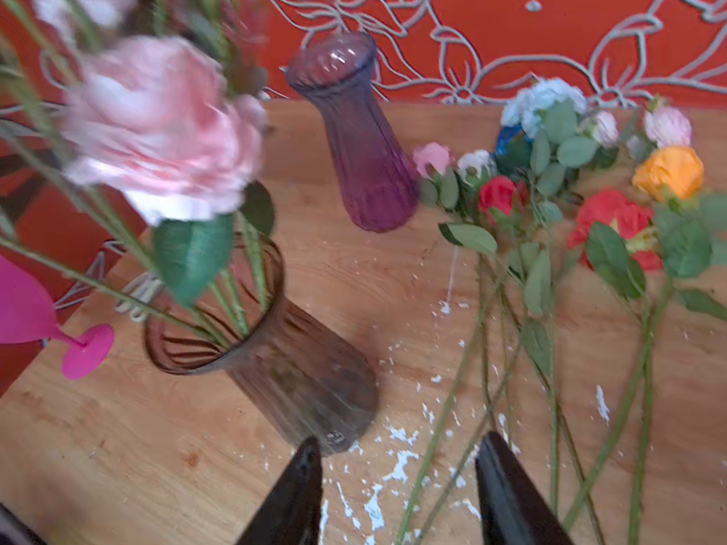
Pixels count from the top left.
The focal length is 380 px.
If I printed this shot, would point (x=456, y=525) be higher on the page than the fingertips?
No.
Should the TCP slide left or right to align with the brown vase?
Left, no doubt.
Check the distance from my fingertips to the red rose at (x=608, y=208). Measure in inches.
Around 15.7 inches, I'd say.
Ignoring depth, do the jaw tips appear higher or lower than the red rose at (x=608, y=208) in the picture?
In the picture, the jaw tips appear lower than the red rose at (x=608, y=208).
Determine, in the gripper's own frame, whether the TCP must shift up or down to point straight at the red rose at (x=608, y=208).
For pointing at the red rose at (x=608, y=208), the required vertical shift in gripper coordinates is down.
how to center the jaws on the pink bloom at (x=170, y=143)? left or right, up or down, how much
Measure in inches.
Just 3.4 inches to the left and 2.0 inches up.
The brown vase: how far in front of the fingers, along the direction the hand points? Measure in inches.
6.1 inches forward.
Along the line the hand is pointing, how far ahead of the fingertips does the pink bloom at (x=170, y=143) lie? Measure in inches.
That'd be 3.3 inches.
